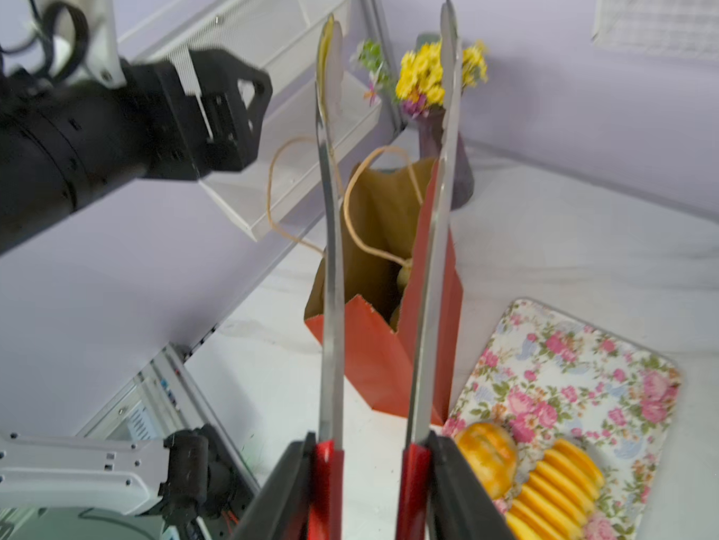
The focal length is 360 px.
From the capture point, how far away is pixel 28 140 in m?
0.17

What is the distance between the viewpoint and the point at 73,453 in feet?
1.20

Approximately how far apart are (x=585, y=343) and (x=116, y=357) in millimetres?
804

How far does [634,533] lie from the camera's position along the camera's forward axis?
1.225ft

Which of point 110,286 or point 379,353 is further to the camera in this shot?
point 110,286

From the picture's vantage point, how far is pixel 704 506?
0.38m

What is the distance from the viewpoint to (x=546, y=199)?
0.64 meters

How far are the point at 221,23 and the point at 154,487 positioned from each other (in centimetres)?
60.4

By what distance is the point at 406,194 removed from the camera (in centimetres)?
45.6

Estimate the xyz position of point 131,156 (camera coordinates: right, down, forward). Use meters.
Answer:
(-0.133, -0.062, 0.209)

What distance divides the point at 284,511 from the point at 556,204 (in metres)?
0.69

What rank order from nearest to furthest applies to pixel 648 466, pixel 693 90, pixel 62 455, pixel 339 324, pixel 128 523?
1. pixel 339 324
2. pixel 62 455
3. pixel 648 466
4. pixel 693 90
5. pixel 128 523

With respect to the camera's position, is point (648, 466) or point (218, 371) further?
point (218, 371)

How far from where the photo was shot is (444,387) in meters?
0.49

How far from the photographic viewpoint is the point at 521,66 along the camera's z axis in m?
0.60

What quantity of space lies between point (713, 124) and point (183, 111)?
2.127ft

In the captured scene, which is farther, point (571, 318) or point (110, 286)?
point (110, 286)

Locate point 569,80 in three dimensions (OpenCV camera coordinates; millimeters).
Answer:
(343, -289, 560)

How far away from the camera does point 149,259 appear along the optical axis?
0.66m

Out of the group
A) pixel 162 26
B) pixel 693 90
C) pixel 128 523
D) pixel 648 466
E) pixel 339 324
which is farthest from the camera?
pixel 128 523

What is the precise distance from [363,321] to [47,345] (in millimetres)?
592

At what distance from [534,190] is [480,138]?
191 millimetres

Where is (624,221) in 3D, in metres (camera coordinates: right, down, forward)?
(0.436, -0.076, 0.572)
